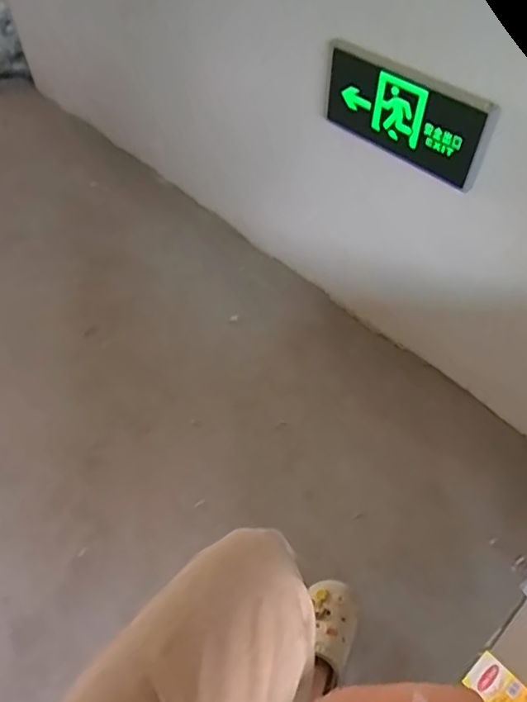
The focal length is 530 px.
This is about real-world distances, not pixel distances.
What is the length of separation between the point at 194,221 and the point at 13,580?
3.316ft

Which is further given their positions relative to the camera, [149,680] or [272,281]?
[272,281]

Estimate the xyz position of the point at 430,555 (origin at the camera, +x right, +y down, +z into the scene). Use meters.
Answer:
(0.313, 0.382, 0.988)

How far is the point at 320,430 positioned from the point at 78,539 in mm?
522

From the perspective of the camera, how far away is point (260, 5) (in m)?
1.250

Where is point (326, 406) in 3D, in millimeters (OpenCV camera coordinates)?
(137, 121, 1145)

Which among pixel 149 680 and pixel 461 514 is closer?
pixel 149 680

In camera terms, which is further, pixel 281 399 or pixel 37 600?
pixel 281 399

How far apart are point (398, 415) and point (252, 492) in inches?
14.26

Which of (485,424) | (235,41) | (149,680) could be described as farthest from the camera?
(235,41)

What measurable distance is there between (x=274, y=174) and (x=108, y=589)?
117.1cm

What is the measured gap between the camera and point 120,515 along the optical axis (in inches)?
40.79

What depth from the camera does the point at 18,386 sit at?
1.451m

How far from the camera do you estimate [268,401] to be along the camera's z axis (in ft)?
3.760

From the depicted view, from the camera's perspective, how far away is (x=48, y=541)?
39.41 inches

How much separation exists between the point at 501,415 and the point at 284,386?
0.485 metres

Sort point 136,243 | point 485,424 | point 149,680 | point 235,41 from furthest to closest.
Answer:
point 136,243, point 235,41, point 485,424, point 149,680

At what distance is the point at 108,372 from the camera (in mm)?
1375

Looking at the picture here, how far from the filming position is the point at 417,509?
104.5 centimetres

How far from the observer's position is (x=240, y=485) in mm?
1066

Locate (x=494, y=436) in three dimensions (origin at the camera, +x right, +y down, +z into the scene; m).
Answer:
(0.493, 0.182, 1.128)

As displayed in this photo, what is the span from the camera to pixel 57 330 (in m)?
1.337

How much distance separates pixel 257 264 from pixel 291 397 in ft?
1.283
